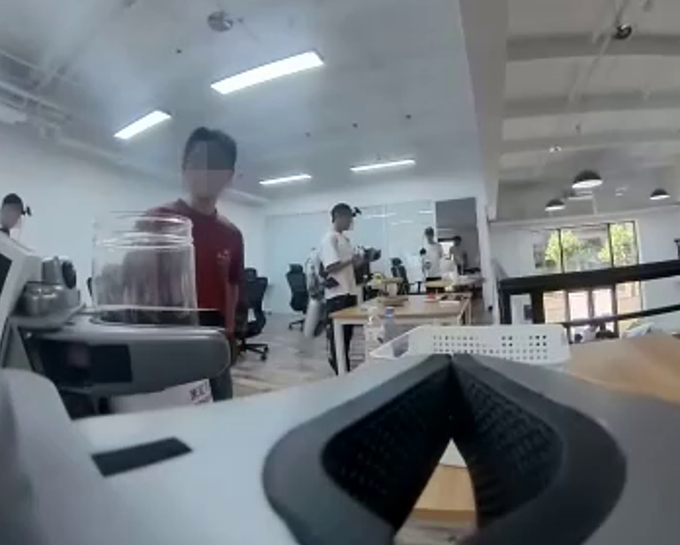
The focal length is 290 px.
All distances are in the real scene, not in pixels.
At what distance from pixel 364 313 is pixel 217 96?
3.904 metres

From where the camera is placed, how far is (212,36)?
9.061 ft

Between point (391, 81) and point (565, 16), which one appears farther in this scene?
point (391, 81)

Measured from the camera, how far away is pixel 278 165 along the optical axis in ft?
21.724

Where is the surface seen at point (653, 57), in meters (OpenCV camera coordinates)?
(3.722, -2.636, 1.637)

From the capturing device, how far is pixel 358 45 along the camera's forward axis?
2.823 m

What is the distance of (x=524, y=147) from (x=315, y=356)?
16.217 ft

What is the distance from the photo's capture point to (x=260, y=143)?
5720 millimetres

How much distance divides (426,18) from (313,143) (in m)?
3.636

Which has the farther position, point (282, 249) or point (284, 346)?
point (282, 249)

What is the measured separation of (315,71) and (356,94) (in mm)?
760

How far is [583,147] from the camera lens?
3842mm

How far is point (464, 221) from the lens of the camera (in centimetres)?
524.2

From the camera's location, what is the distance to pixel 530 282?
1.129 meters

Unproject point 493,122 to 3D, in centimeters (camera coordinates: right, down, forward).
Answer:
(108.1, -111.0, 178.5)

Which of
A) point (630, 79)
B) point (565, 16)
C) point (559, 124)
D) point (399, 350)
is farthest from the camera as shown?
point (559, 124)

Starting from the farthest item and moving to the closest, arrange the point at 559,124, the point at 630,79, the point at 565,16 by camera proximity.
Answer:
the point at 559,124 > the point at 630,79 > the point at 565,16

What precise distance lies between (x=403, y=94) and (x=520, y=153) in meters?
2.627

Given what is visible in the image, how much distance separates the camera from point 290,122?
4835 mm

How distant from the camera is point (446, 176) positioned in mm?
5305

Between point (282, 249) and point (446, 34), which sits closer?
point (446, 34)

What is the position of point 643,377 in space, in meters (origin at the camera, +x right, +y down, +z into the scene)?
(0.758, 0.341, 0.515)

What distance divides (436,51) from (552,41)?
56.61 inches
